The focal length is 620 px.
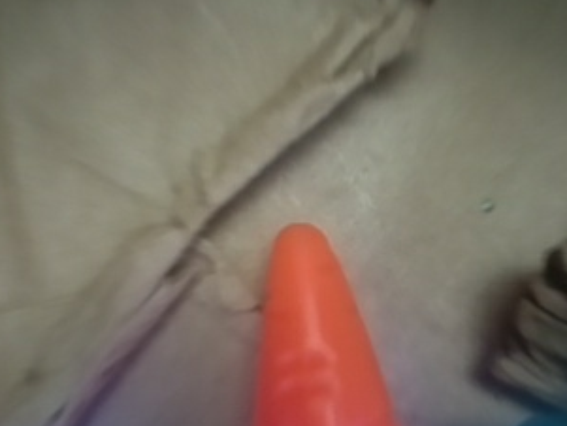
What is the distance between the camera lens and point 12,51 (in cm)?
7.9

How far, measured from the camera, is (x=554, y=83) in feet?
0.282

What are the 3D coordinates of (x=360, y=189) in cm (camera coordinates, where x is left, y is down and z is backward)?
(-1.0, -0.3, -8.2)

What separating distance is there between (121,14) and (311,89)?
27mm

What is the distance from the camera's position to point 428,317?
3.17 inches

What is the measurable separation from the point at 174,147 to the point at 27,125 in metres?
0.019

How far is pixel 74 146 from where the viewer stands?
0.078 m

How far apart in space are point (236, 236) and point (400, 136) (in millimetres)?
25

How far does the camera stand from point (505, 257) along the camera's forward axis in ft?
0.270

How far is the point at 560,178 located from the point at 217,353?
5.0 cm

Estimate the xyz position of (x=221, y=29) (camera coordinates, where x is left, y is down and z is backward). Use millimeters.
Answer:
(8, -24, -82)

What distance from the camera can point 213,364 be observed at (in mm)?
77

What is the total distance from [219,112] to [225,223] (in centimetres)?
1.4

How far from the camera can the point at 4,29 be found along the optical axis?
7.9cm

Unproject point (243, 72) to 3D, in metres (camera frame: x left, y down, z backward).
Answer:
(0.005, -0.018, -0.081)

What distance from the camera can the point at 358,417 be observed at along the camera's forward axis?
0.067 metres

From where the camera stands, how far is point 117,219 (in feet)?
0.253
